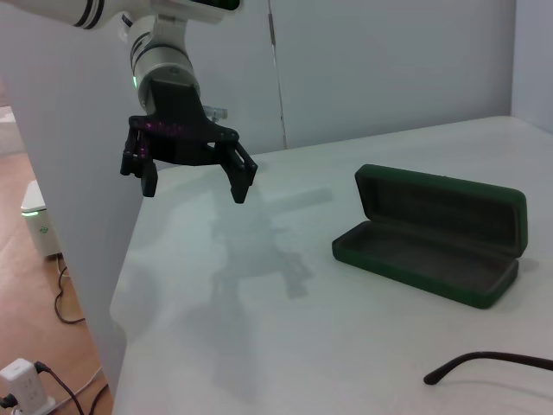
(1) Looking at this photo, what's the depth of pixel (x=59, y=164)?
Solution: around 75.7 cm
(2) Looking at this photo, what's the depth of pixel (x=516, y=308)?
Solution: around 42.4 cm
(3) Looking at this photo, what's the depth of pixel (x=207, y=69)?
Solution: around 75.1 cm
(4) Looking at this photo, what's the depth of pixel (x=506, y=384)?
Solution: around 35.7 cm
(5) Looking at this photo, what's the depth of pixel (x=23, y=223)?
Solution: around 240.2 cm
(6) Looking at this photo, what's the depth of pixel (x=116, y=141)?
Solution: around 76.3 cm
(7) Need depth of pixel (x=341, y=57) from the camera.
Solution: around 79.3 cm
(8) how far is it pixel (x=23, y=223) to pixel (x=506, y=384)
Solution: around 243.8 cm
